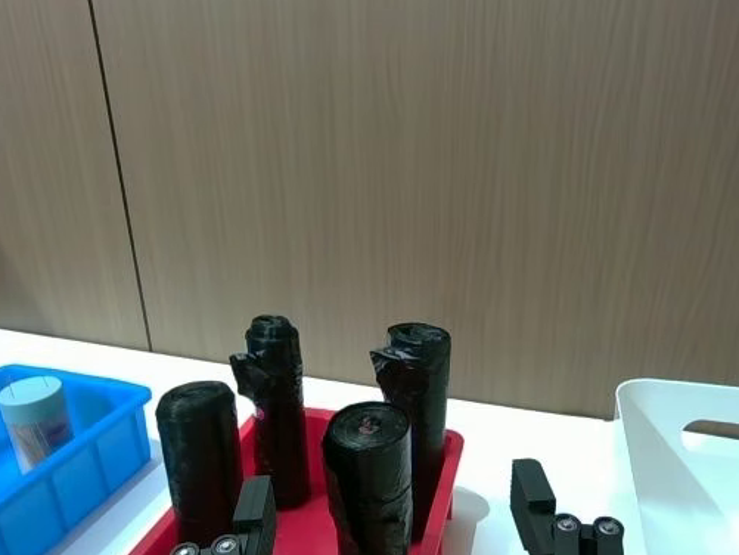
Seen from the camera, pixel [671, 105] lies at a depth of 48.7cm.
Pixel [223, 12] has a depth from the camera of 59.4cm.
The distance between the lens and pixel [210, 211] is 66.9cm.
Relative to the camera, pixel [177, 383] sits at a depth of 68.7cm.
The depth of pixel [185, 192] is 67.2cm.
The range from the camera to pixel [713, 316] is 52.6cm.
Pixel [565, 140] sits 52.3cm from the camera.
